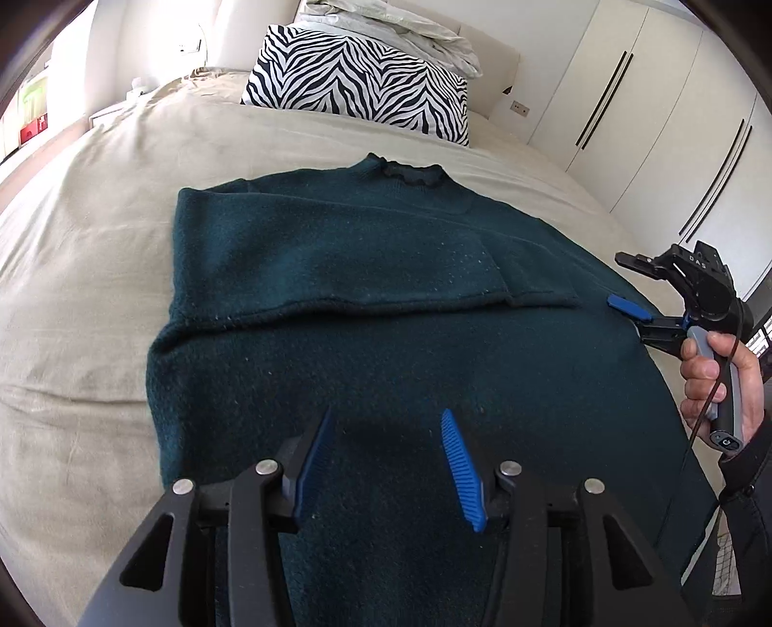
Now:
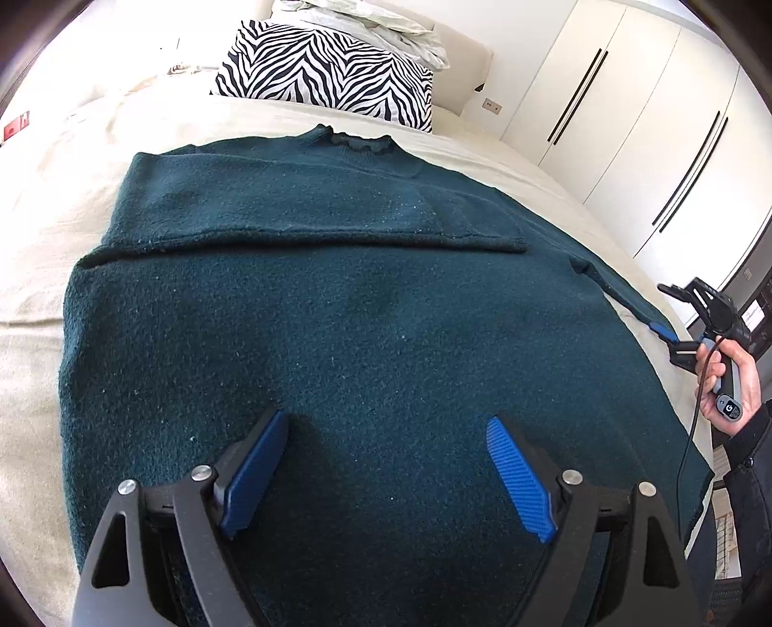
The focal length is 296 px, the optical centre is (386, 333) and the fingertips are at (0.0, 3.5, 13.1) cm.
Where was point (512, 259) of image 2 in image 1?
[566, 314]
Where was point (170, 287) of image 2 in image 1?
[264, 370]
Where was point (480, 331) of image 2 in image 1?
[541, 395]
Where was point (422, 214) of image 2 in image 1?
[488, 270]
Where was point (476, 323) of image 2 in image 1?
[538, 388]
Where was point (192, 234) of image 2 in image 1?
[273, 307]
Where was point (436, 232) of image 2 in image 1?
[501, 290]
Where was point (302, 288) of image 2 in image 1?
[394, 364]
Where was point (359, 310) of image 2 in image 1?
[445, 387]
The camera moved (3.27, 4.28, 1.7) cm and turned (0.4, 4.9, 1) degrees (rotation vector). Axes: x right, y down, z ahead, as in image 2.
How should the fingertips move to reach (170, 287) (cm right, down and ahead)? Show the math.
In image 1: (264, 370)
Lens distortion: too large to triangulate
Depth by eye ≈ 11.2 cm
Right of the camera ≈ -10.3 cm
Down from the camera ≈ -2.2 cm
Offset = (right, down, depth) − fingertips = (-10.3, -2.2, 11.2) − (0.0, 3.5, 13.1) = (-10.3, -5.7, -1.9) cm
If I closed now, would that point be between the fingertips? no
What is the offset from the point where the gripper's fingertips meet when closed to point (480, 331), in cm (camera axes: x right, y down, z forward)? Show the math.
In image 1: (541, 395)
Lens distortion: too large to triangulate
Depth by eye ≈ 17.0 cm
Right of the camera ≈ 5.6 cm
Down from the camera ≈ -0.1 cm
Offset = (right, down, depth) − fingertips = (5.6, -0.1, 17.0) − (0.0, 3.5, 13.1) = (5.6, -3.6, 3.9) cm
If I closed now, would that point be between the fingertips? no
